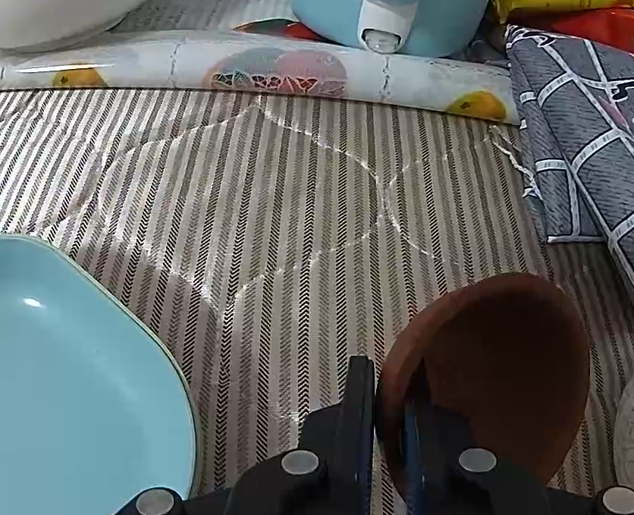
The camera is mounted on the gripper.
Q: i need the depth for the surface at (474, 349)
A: 12.4 centimeters
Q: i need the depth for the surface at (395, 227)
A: 22.9 centimeters
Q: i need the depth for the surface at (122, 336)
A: 15.2 centimeters
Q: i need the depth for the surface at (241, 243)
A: 21.3 centimeters
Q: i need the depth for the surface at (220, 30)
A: 29.6 centimeters
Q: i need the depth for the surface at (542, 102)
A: 22.3 centimeters
